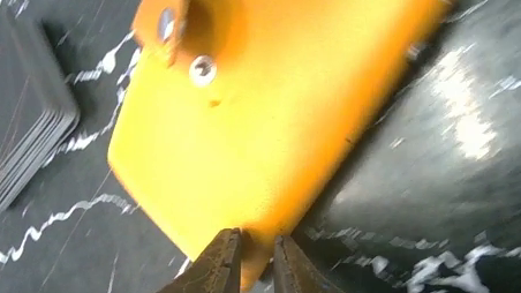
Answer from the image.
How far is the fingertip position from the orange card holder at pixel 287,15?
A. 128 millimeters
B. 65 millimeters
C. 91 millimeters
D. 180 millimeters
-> B.
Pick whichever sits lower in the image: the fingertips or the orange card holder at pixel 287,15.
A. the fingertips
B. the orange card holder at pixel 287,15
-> A.
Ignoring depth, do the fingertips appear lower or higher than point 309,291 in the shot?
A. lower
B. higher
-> B.
